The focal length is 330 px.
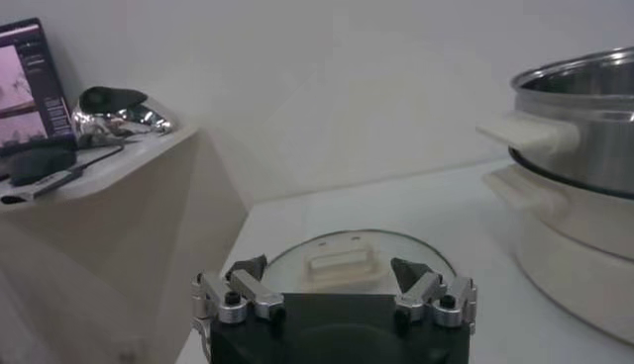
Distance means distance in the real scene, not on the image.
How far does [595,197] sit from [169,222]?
79.1 cm

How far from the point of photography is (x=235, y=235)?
0.79 m

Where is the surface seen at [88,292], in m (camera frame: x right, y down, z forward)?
(-0.628, 0.297, 0.880)

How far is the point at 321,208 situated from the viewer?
650 mm

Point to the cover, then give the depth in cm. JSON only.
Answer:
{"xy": [336, 262], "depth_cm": 39.2}

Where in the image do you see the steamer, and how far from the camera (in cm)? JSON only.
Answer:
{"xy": [583, 109], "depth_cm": 23.8}

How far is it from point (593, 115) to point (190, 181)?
0.71 m

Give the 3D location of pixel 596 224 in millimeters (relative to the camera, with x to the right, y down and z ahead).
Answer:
(224, 33, 260)

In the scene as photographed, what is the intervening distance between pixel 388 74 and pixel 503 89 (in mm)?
226

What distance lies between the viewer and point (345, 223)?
0.58 m

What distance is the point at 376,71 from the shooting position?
63.8 centimetres

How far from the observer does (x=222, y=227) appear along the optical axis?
2.573 feet

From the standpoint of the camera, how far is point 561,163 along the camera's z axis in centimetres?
27.1

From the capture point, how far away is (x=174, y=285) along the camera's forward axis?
33.67 inches

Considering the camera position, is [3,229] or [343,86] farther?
[3,229]

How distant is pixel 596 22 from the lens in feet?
1.89

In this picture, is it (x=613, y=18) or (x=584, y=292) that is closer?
(x=584, y=292)

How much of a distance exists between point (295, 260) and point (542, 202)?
32.7 centimetres

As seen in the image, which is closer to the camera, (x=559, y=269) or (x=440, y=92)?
(x=559, y=269)
